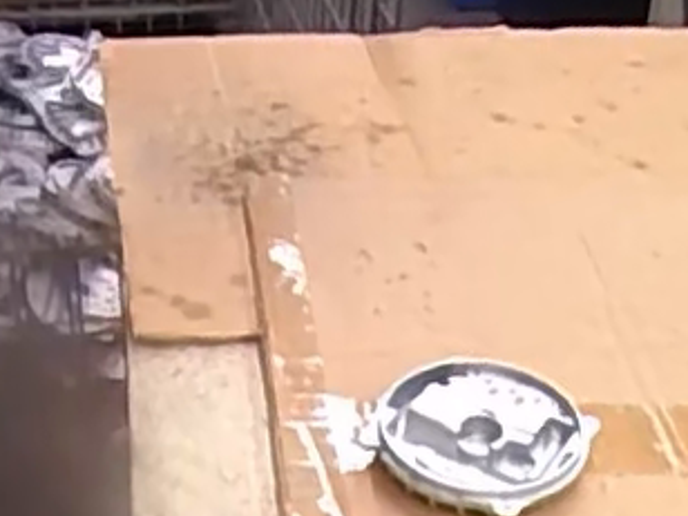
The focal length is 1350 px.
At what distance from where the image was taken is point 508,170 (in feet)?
3.298

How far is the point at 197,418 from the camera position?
742 mm

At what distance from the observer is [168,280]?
0.845 m

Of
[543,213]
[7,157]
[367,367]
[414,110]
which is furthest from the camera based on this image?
[7,157]

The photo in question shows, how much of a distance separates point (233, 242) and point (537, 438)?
27.7 cm

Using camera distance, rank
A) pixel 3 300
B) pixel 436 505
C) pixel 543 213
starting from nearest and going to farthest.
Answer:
1. pixel 436 505
2. pixel 543 213
3. pixel 3 300

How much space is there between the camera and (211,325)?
2.657ft

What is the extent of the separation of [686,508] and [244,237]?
13.85 inches

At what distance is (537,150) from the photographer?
40.49 inches

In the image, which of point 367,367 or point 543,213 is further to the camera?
point 543,213

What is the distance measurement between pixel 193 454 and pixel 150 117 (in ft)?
1.328

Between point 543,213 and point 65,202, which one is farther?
point 65,202

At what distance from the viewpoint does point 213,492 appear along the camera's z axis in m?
0.692

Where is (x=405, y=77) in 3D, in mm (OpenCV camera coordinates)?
(50, -147, 1099)

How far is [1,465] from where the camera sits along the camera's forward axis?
1409 millimetres

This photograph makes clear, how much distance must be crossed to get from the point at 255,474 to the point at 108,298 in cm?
73.2

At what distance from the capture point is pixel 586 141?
1.044 m

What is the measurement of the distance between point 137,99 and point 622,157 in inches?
15.01

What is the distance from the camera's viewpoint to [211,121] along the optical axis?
1.042 meters

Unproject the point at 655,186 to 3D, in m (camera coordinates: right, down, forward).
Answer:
(0.235, -0.054, 1.008)

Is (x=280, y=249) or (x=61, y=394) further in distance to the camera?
(x=61, y=394)

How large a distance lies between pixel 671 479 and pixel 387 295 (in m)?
0.220

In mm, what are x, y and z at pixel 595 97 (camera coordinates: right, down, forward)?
(205, -131, 1093)
